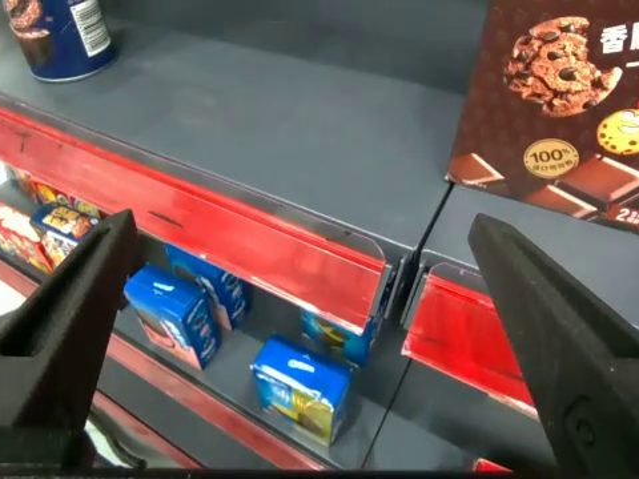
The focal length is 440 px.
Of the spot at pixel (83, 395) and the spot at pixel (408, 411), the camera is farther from the spot at pixel (408, 411).
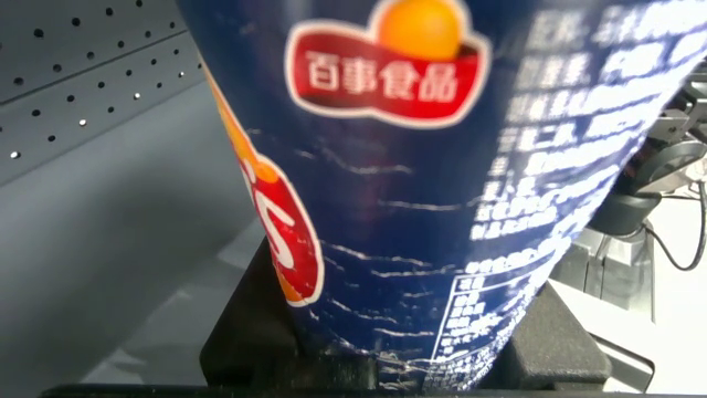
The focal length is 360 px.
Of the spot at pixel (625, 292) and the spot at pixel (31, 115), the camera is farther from the spot at pixel (625, 292).
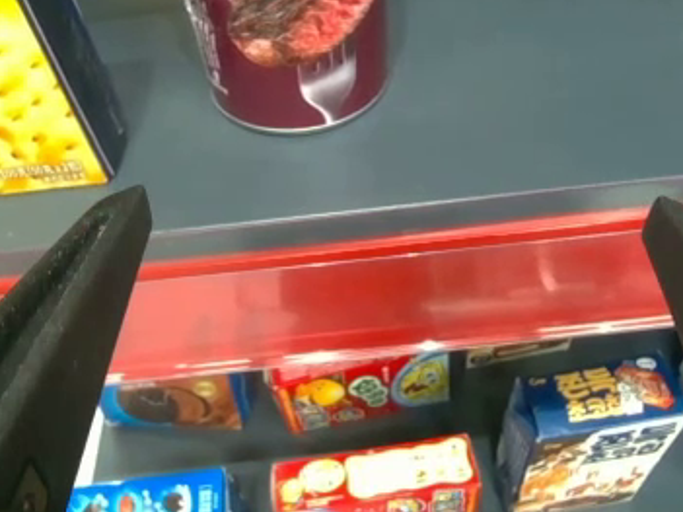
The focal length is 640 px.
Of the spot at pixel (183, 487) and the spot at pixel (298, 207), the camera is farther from the spot at pixel (183, 487).
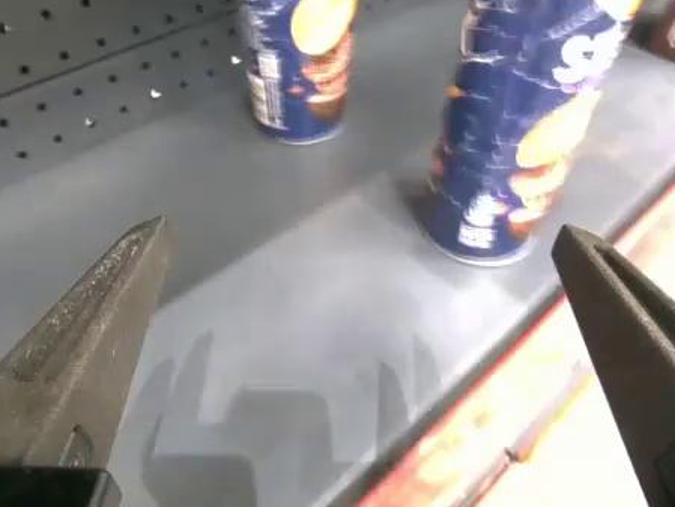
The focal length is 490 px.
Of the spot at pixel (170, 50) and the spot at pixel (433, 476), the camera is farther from the spot at pixel (170, 50).
